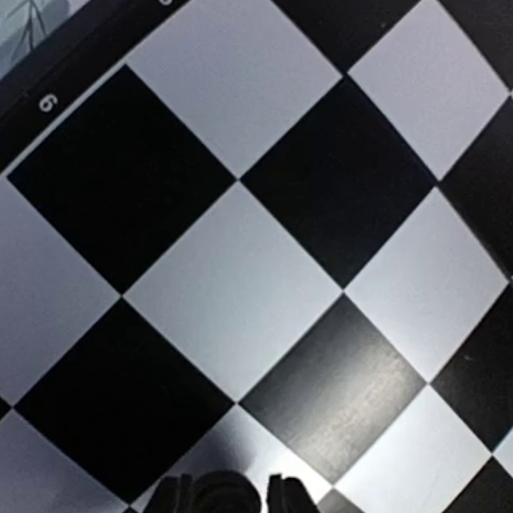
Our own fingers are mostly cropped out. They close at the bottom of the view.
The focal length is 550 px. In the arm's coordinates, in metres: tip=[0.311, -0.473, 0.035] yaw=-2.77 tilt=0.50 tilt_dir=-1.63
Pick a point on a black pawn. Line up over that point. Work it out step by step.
Black pawn: pixel (229, 505)
Going straight down, the gripper lands at: (232, 498)
Gap right in the image ≈ -0.001 m
Gap up in the image ≈ -0.002 m
Image right, in the arm's axes = (cos(yaw), sin(yaw)) = (cos(-2.77), sin(-2.77)) = (-0.932, -0.363)
Image up, in the arm's axes = (-sin(yaw), cos(yaw)) = (0.363, -0.932)
Move = gap right · image right + gap up · image up = -0.001 · (-0.932, -0.363) + (-0.002) · (0.363, -0.932) = (0.000, 0.002) m
Goal = tip + move = (0.311, -0.473) + (0.000, 0.002) = (0.311, -0.471) m
Distance to move = √(0.000² + 0.002²) = 0.002 m
Lined up before moving (within 0.02 m)? 0.002 < 0.02, so yes
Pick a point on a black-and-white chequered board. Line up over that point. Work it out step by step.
Black-and-white chequered board: pixel (333, 218)
Going straight down, the gripper lands at: (232, 498)
Gap right in the image ≈ 0.024 m
Gap up in the image ≈ 0.053 m
Image right, in the arm's axes = (cos(yaw), sin(yaw)) = (cos(-2.77), sin(-2.77)) = (-0.932, -0.363)
Image up, in the arm's axes = (-sin(yaw), cos(yaw)) = (0.363, -0.932)
Move = gap right · image right + gap up · image up = 0.024 · (-0.932, -0.363) + 0.053 · (0.363, -0.932) = (-0.003, -0.058) m
Goal = tip + move = (0.311, -0.473) + (-0.003, -0.058) = (0.308, -0.531) m
Distance to move = √((-0.003)² + (-0.058)²) = 0.058 m
Lined up before moving (within 0.02 m)? 0.058 ≥ 0.02, so no
